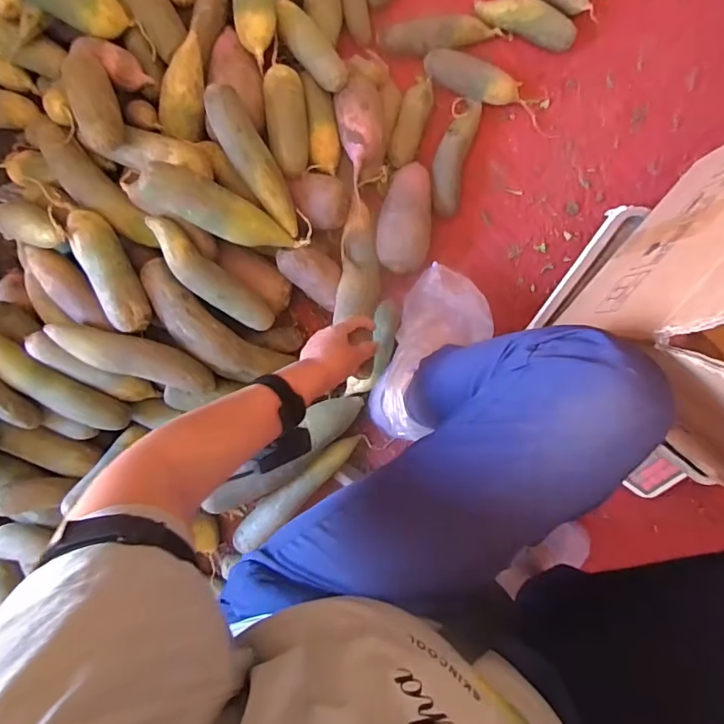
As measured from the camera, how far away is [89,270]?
2.013 feet

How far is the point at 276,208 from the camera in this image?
2.162 ft

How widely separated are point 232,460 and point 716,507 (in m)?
0.674

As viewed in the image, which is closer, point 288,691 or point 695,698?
point 288,691

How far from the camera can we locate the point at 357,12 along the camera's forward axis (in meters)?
0.733

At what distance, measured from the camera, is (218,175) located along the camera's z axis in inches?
25.02

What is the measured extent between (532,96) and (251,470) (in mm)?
715

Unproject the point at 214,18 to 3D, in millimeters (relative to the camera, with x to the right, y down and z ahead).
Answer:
(-196, -457, 637)

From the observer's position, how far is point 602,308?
1.731ft

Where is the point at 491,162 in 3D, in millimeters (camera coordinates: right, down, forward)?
(207, -319, 768)

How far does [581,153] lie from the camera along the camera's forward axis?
2.515ft

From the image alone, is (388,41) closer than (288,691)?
No

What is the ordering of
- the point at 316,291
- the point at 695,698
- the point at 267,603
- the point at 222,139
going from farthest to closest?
the point at 316,291 > the point at 222,139 > the point at 695,698 > the point at 267,603

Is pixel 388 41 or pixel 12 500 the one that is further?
pixel 388 41

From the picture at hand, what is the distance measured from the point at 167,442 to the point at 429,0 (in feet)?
2.608

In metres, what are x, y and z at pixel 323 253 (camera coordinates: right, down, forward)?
(-0.057, -0.160, 0.707)

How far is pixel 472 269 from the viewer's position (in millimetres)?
771

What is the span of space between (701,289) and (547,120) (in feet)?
1.727

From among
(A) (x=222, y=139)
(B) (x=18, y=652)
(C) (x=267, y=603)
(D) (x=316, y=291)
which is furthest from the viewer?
(D) (x=316, y=291)

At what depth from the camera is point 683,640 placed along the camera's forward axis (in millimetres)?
507

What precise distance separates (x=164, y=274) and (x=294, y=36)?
36.8 cm

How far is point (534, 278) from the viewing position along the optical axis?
77.1 cm

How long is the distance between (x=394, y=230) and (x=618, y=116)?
0.412 metres
